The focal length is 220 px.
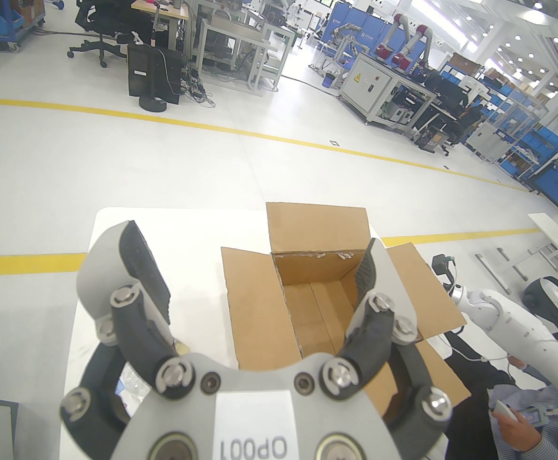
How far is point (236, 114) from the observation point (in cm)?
255.8

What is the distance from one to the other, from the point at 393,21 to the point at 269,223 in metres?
5.51

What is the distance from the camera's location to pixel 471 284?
217.8 centimetres

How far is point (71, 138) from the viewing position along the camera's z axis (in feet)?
4.67

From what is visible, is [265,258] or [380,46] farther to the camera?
[380,46]

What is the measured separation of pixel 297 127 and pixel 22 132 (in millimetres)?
2711

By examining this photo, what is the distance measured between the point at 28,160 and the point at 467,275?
3.69 m

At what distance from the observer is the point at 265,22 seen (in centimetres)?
296.3

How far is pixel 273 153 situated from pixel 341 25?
5.80 metres

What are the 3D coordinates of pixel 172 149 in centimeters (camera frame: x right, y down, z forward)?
(-88.0, -66.4, 176.0)

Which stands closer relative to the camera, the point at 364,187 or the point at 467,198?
the point at 364,187

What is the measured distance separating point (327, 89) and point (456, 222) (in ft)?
12.04

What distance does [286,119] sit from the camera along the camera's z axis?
3.01 metres

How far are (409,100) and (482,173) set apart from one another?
112.39 inches

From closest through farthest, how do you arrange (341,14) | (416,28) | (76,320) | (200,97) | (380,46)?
(76,320) → (200,97) → (416,28) → (380,46) → (341,14)

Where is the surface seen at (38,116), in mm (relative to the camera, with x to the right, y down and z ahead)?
(-1805, -851, 1411)

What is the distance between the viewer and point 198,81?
259.7cm

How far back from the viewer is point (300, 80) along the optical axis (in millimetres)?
4470

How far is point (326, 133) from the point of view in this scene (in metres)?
3.20

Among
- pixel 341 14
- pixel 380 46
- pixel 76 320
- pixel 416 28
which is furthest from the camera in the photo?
pixel 341 14

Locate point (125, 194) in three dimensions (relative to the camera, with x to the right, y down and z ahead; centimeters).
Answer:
(-97.3, -22.6, 132.9)

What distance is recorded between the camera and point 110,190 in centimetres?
130.6

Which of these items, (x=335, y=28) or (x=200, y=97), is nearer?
(x=200, y=97)
